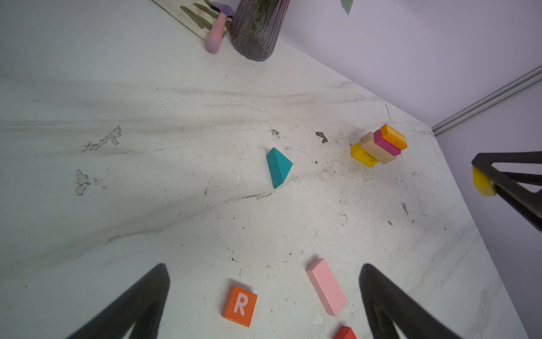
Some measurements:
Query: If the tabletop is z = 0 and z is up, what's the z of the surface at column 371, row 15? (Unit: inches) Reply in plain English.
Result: It's 5.6 in up.
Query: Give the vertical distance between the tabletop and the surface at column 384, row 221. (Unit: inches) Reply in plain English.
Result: It's 0.0 in up.
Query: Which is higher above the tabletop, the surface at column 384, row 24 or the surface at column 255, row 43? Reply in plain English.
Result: The surface at column 384, row 24 is higher.
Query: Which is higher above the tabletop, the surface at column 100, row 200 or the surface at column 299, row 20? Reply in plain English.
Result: It's the surface at column 299, row 20.
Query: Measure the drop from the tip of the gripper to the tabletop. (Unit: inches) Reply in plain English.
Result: The tips are 6.2 in up.
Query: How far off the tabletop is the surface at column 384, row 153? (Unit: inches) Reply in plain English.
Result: It's 2.0 in up.
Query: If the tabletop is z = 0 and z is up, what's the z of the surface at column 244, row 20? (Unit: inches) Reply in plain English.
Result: It's 2.0 in up.
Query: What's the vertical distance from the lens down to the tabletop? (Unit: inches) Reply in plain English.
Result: The camera is at 10.0 in.
